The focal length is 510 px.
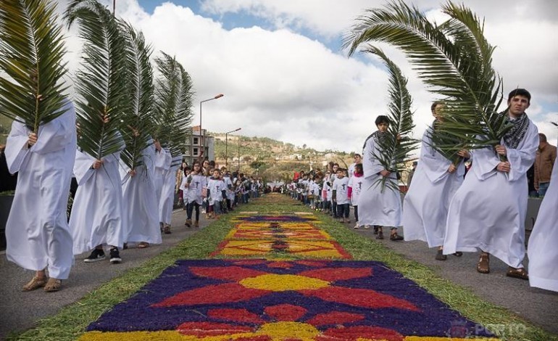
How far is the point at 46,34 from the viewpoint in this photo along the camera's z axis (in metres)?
5.71

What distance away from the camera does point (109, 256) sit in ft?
26.8

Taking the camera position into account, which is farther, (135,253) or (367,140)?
(367,140)

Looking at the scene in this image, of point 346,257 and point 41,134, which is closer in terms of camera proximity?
point 41,134

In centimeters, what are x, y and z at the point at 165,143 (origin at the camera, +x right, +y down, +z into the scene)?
(-254, -61, 1150)

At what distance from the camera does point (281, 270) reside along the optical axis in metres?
6.25

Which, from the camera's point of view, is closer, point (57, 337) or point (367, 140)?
point (57, 337)

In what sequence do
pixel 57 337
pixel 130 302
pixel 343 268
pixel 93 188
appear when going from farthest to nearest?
pixel 93 188 > pixel 343 268 > pixel 130 302 > pixel 57 337

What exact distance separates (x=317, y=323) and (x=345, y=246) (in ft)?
17.6

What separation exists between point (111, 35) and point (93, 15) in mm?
432

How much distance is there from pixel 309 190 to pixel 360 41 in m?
20.0

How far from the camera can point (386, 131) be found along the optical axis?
10906 mm

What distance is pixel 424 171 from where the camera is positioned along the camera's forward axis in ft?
29.4

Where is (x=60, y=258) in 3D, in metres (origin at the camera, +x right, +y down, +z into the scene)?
(-2.42, 0.97, 5.67)

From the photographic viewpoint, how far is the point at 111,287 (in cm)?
541

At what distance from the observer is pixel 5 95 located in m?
5.52

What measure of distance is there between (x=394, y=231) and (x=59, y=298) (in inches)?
291

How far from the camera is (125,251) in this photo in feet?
29.5

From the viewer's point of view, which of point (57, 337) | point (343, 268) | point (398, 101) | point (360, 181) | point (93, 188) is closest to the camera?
point (57, 337)

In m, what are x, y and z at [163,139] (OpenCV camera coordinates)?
(-2.54, -0.68, 11.26)

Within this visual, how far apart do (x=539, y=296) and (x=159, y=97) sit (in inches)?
334

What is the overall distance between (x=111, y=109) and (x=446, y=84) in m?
4.96

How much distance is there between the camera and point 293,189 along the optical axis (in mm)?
49500
